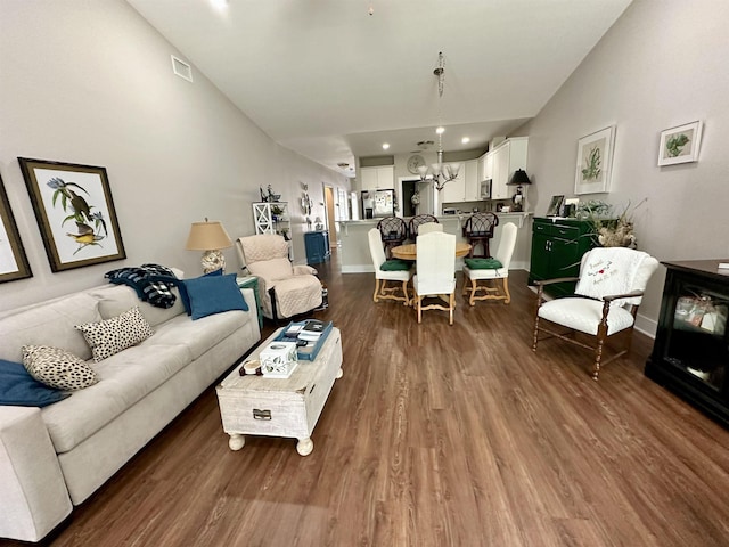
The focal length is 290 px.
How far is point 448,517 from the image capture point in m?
1.22

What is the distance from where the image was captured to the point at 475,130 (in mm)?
5562

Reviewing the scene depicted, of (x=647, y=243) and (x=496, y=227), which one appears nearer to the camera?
(x=647, y=243)

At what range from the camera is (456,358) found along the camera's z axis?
249cm

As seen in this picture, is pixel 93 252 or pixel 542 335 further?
pixel 542 335

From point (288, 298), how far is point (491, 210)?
5.62 metres

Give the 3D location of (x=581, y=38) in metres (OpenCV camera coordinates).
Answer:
(2.43, -2.63, 3.20)

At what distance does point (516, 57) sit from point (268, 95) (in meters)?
3.30

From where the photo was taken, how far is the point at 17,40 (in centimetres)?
187

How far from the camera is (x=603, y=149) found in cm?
321

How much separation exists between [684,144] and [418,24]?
8.62 ft

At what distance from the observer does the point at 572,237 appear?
3.27m

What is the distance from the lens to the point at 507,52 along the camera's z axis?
3398mm

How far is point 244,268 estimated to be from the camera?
12.0 ft

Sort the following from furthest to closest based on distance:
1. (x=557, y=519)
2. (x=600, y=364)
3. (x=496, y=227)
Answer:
1. (x=496, y=227)
2. (x=600, y=364)
3. (x=557, y=519)

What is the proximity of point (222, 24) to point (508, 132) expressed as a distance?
5310 mm

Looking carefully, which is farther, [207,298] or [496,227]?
[496,227]

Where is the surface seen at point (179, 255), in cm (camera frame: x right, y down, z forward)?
(-206, -20, 319)

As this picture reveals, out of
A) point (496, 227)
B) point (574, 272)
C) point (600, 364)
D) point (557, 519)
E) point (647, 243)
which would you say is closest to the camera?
point (557, 519)

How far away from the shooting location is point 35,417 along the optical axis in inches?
44.8

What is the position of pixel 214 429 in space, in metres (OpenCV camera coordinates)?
(-0.95, 0.99, 1.82)

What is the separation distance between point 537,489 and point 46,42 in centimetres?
409

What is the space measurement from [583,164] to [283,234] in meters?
4.64
